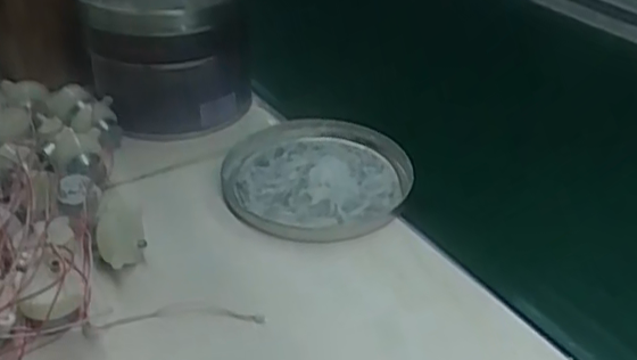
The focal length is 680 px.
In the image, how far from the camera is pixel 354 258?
0.414 m

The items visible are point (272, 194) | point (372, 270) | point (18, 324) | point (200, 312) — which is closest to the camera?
point (18, 324)

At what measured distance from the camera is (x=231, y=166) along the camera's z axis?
479mm

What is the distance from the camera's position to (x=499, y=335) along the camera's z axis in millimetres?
371

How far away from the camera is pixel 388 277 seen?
40.2 cm

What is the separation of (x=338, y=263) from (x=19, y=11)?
30.9cm

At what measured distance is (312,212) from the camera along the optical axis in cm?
44.7

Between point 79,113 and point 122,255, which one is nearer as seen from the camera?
point 122,255

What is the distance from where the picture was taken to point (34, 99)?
1.596 feet

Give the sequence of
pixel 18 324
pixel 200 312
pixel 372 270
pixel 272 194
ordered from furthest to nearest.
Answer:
pixel 272 194 > pixel 372 270 > pixel 200 312 > pixel 18 324

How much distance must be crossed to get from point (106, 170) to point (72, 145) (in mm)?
29

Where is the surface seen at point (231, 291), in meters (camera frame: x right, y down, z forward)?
(-0.049, 0.063, 0.387)

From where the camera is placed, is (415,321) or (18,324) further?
(415,321)

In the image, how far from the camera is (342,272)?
40.3 cm

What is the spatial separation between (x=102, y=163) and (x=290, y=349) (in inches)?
7.81

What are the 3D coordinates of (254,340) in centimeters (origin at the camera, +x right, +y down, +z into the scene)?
(-3.4, 8.5, 36.2)

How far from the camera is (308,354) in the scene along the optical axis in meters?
0.355

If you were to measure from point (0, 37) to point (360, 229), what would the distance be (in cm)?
33.9

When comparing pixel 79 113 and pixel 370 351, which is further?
pixel 79 113

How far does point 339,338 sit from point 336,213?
0.107 m

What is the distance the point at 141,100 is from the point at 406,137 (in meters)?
0.291

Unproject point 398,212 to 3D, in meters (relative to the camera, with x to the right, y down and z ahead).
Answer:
(0.053, 0.022, 0.453)

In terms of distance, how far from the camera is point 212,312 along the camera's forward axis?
0.371m
